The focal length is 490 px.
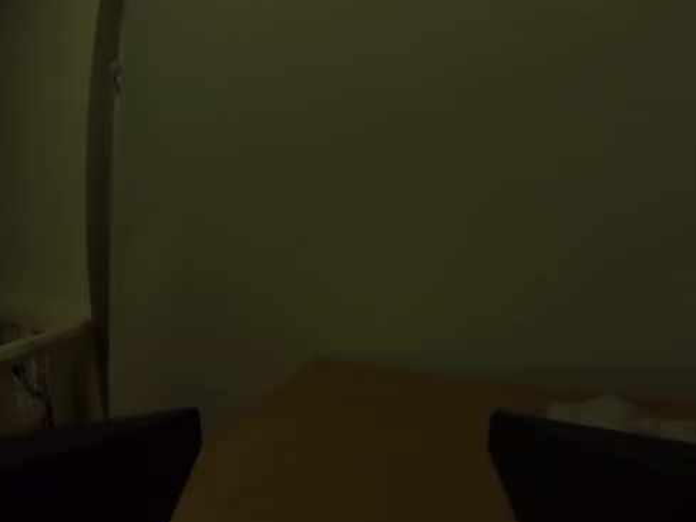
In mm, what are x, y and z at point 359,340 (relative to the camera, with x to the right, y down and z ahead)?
(14, 99, 609)

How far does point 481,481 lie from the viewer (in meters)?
0.335

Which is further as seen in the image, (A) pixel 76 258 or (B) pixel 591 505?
(A) pixel 76 258

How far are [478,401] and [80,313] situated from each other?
666 mm

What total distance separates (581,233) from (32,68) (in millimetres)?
946

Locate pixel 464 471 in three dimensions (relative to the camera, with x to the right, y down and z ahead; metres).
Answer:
(0.091, 0.162, 0.349)

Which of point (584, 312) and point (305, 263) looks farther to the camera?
point (305, 263)

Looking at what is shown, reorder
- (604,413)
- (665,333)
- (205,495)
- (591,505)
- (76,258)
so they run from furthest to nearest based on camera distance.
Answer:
(76,258)
(665,333)
(604,413)
(205,495)
(591,505)

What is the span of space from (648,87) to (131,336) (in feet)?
2.654

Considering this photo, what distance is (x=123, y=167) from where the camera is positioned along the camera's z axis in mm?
691

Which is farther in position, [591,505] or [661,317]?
[661,317]

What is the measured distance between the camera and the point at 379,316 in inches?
23.51

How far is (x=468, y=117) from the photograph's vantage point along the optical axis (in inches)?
21.23

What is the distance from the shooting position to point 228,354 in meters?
0.672

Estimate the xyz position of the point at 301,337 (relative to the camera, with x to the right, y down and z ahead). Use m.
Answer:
(-0.061, 0.099, 0.632)

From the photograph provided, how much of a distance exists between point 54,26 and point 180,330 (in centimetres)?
61.1

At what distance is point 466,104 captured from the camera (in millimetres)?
538

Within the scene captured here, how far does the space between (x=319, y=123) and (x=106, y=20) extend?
1.464 ft

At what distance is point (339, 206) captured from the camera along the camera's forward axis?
596mm

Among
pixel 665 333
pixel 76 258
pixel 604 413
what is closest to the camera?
pixel 604 413

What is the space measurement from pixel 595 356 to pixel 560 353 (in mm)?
45

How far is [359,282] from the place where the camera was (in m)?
0.600

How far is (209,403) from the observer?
69.6 centimetres
